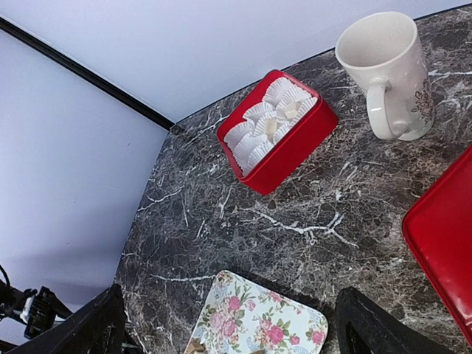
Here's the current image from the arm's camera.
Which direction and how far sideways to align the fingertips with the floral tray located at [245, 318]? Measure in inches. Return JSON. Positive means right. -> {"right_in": 0.9}
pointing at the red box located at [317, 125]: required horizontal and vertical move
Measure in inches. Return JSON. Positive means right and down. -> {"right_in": 5.1, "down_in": -0.2}
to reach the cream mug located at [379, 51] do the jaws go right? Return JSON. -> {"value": true}
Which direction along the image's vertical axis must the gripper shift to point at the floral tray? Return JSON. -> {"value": "down"}
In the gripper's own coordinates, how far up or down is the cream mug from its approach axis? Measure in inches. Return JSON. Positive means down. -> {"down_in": -4.7}
